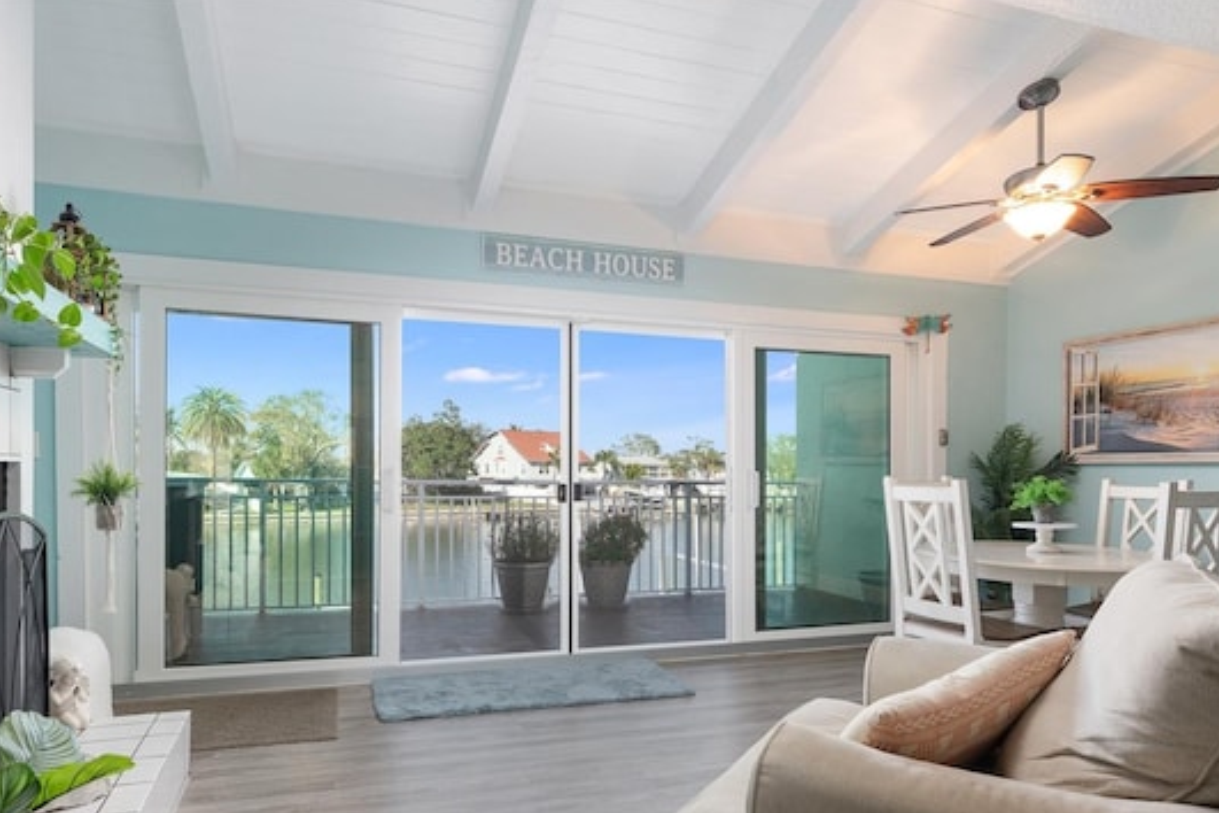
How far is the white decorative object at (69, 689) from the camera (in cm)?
226.8
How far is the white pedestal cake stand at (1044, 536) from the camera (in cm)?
299.8
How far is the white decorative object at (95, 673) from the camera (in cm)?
243.9
